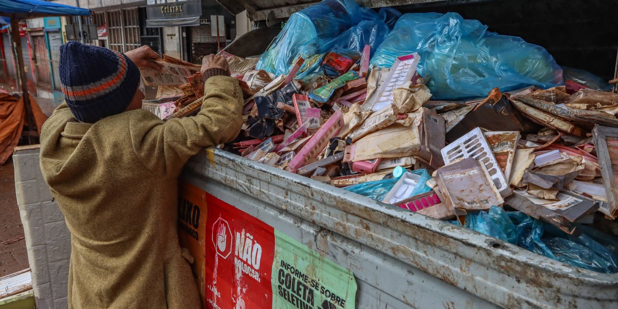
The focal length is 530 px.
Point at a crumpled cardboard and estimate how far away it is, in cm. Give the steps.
Location: (389, 142)
Edges: (354, 153), (419, 134)
Size in the image = sqrt((419 - 354)**2 + (153 - 134)**2) = 68 px
Actual size ~ 21.1 cm
Distance = focal length * actual size / size in the image = 530 * 21.1 / 68 = 164.5 cm
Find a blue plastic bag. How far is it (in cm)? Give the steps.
Location: (467, 55)
Edges: (386, 39), (562, 76)
Size in the image = sqrt((562 - 386)**2 + (76 - 39)**2) = 180 px
Actual size ~ 71.2 cm
Distance = focal length * actual size / size in the image = 530 * 71.2 / 180 = 209.6 cm
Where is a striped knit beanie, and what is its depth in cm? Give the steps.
Location: (96, 81)
Edges: (60, 53), (128, 105)
Size in the image = sqrt((128 - 60)**2 + (105 - 53)**2) = 86 px
Actual size ~ 26.3 cm
Distance = focal length * actual size / size in the image = 530 * 26.3 / 86 = 162.1 cm
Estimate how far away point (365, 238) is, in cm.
120.6
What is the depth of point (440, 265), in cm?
107.9
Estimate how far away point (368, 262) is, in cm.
121.7
